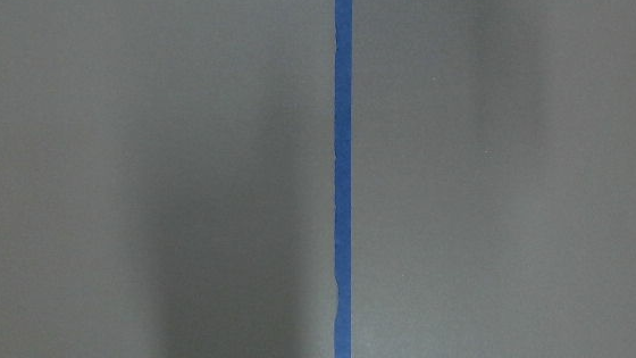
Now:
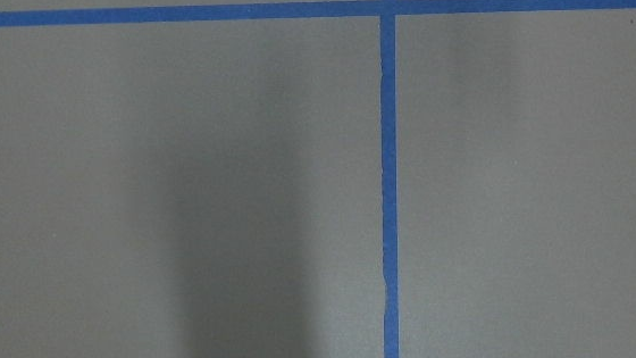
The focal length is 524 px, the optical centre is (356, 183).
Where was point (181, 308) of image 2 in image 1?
[108, 308]
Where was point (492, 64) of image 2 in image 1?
[461, 38]
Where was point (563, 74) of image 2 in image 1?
[542, 51]
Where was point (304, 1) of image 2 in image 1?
out of view
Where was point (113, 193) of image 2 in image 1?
[33, 178]
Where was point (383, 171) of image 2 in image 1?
[336, 157]
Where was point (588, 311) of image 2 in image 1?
[566, 321]
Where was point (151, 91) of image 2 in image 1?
[76, 63]
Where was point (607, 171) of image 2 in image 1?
[589, 162]
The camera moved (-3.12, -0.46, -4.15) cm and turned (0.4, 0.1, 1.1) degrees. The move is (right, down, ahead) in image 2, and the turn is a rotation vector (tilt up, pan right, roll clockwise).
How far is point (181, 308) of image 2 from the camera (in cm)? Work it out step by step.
In image 1: (108, 308)
Lens distortion: small
Without the rotation = (108, 308) rotated by (-0.4, -0.1, -1.1) degrees = (109, 317)
Disparity in x = 109 - 181 = -72 px
Pixels from centre = 109 - 356 = -247 px
Depth = (focal length × move right - pixels from centre × move ahead) / disparity = (524 × (-3.12) - (-247) × (-4.15)) / (-72) = (-1634.88 - 1025.05) / (-72) = -2659.93 / (-72) = 36.9 cm
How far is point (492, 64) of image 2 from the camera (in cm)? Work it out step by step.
In image 1: (461, 38)
Lens distortion: small
Without the rotation = (461, 38) rotated by (-0.4, -0.1, -1.1) degrees = (457, 40)
Disparity in x = 457 - 492 = -35 px
Pixels from centre = 457 - 356 = 101 px
Depth = (focal length × move right - pixels from centre × move ahead) / disparity = (524 × (-3.12) - 101 × (-4.15)) / (-35) = (-1634.88 - (-419.15)) / (-35) = -1215.73 / (-35) = 34.7 cm
